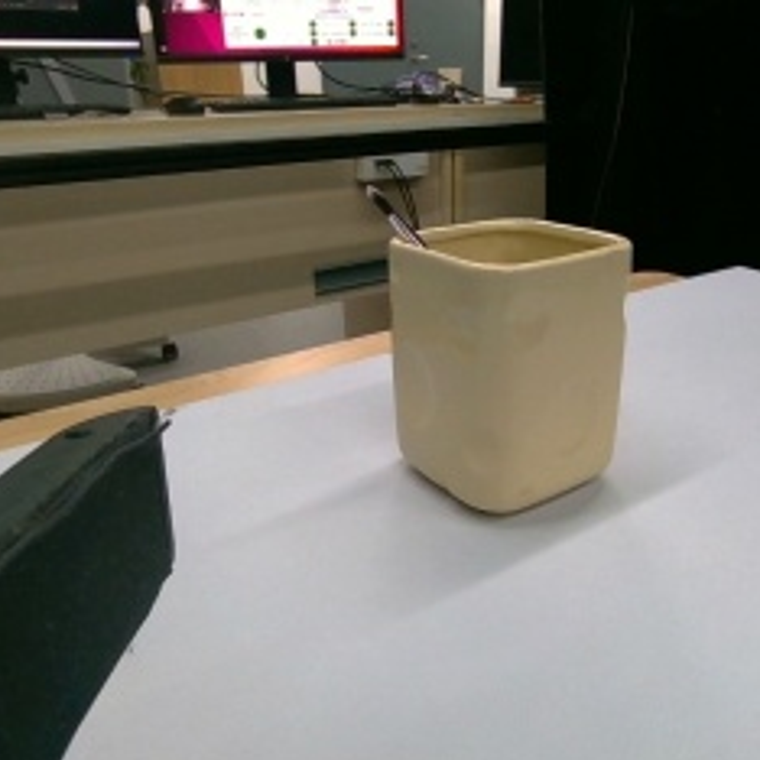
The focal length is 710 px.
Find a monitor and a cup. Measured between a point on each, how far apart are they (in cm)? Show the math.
Monitor: pixel (232, 40), depth ≈ 163.6 cm
Cup: pixel (511, 290), depth ≈ 25.4 cm
Difference in the image plane ≈ 91.5 cm
Depth difference = 163.6 − 25.4 = 138.2 cm
Total distance = √(difference in the image plane² + depth difference²) = √(91.5² + 138.2²) = 165.7 cm
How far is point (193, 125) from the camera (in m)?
1.266
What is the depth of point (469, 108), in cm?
142.2
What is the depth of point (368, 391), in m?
0.429
